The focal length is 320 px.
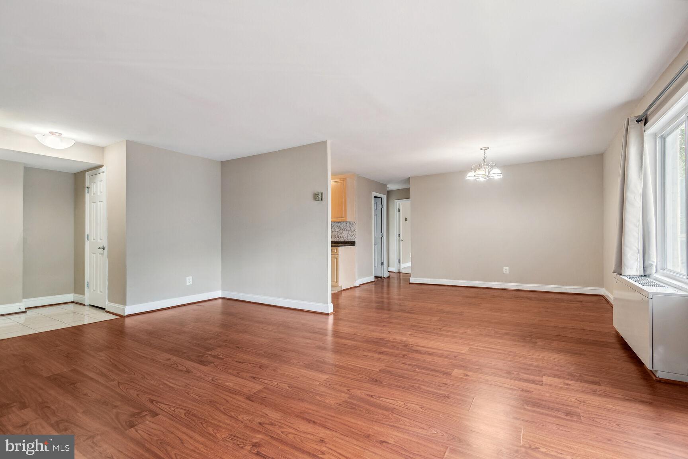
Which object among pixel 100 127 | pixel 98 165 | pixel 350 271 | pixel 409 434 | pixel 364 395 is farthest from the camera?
pixel 350 271

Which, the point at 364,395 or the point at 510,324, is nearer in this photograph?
the point at 364,395

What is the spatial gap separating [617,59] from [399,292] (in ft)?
15.2

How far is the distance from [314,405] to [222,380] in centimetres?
84

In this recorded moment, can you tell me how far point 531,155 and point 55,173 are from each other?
812 centimetres

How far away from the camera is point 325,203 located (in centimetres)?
462

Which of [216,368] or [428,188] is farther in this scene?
[428,188]

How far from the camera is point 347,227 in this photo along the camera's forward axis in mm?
6973

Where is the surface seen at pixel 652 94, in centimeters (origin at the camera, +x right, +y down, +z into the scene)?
(277, -121, 289)

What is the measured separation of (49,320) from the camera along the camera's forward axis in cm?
431

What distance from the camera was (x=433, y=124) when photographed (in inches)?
155

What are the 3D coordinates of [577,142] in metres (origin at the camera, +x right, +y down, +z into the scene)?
(3.44, -1.29, 4.76)

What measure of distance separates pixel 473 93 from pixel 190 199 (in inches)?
178

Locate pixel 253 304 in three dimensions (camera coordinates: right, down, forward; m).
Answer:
(-1.48, 1.23, 5.29)

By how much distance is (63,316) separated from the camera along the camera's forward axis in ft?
14.8

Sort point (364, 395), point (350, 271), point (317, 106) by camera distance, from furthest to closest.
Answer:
point (350, 271)
point (317, 106)
point (364, 395)

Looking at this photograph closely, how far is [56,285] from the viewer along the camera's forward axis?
17.8ft

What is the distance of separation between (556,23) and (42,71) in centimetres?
378

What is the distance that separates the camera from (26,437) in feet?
5.82

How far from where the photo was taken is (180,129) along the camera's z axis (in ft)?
13.3

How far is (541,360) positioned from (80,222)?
22.7 feet

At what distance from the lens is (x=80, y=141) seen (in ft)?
15.0

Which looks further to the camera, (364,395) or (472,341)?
(472,341)
